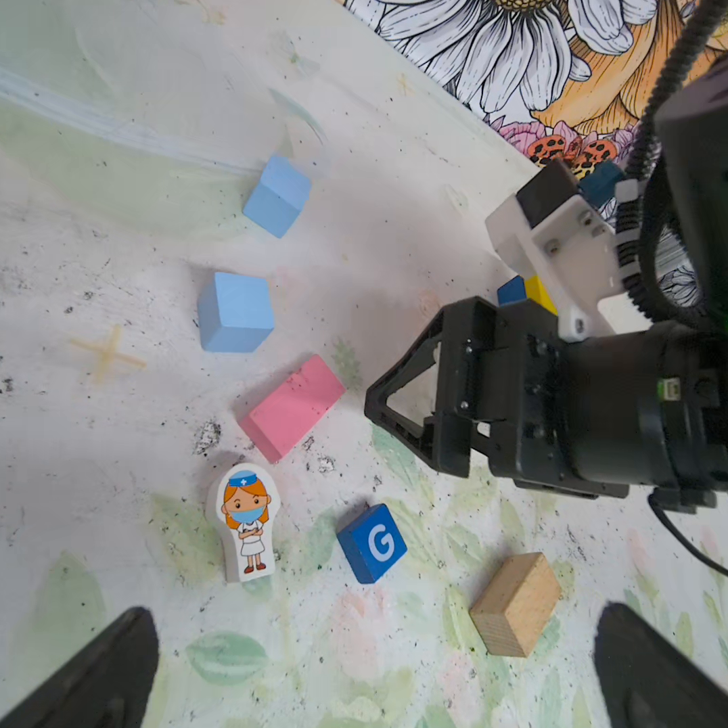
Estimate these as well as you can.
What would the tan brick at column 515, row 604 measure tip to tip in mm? 68 millimetres
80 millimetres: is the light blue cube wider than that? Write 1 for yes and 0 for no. 0
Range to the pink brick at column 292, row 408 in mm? 252 millimetres
